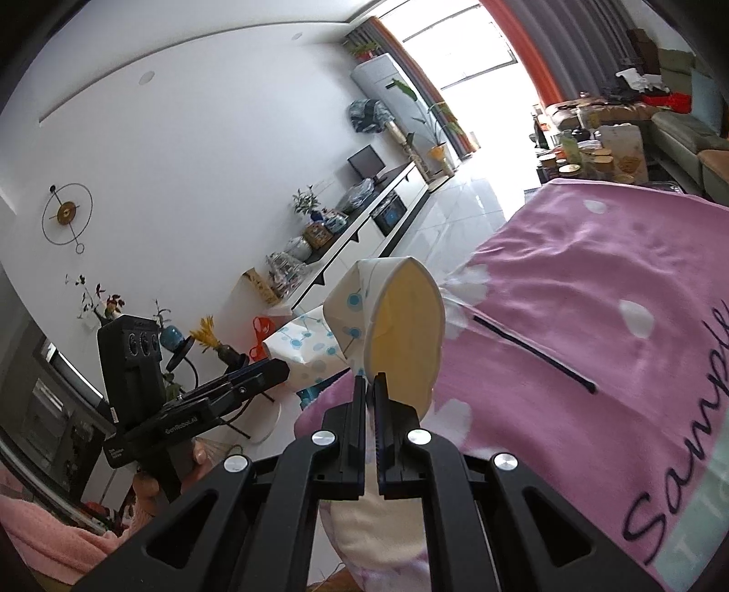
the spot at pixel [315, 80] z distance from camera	219 cm.
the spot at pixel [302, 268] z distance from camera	182 cm.
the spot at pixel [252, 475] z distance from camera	7 cm.
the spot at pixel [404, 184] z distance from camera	245 cm.
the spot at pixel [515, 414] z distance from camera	14 cm.
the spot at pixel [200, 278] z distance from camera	158 cm.
